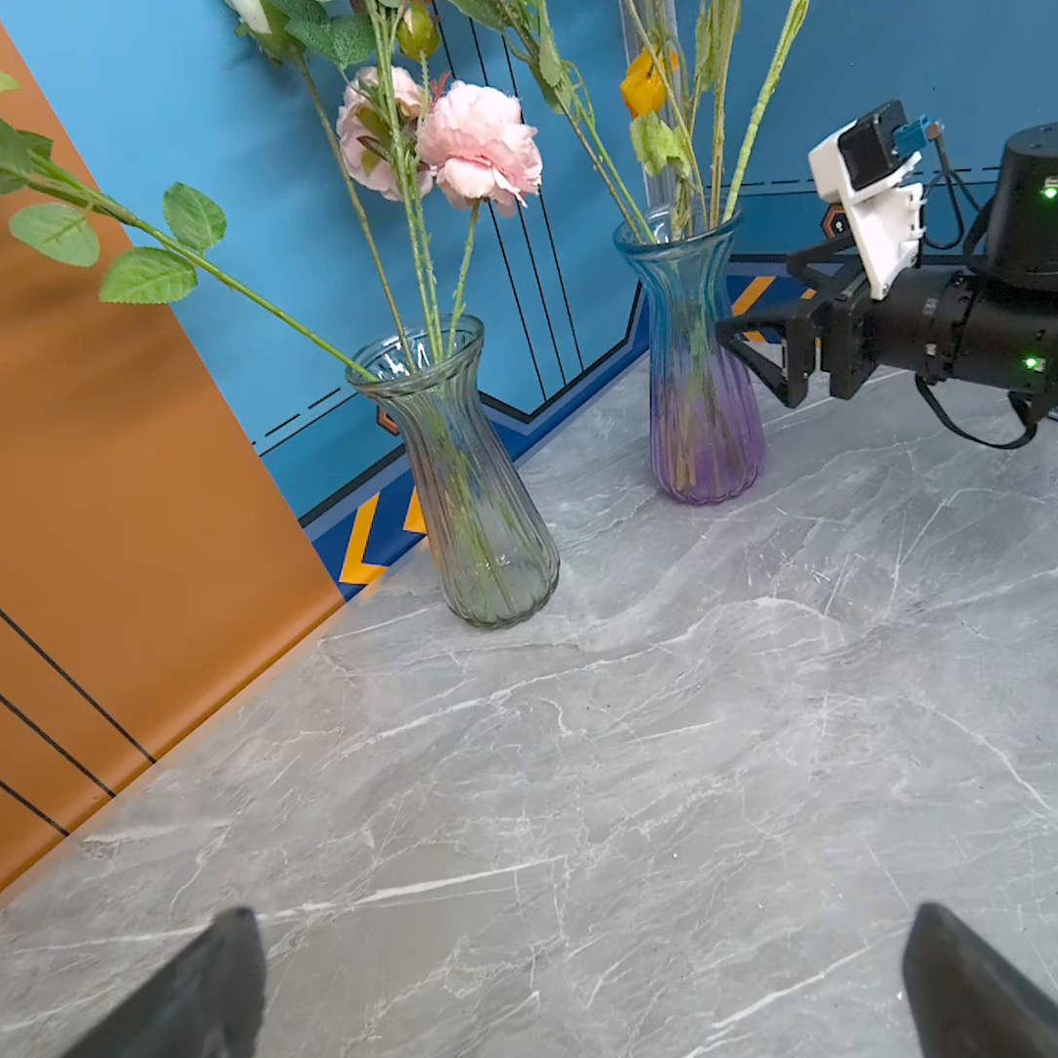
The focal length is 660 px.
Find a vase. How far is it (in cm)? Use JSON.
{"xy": [704, 410], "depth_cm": 56.5}
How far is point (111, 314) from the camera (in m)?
0.464
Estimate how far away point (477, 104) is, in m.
0.395
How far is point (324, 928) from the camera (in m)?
0.396
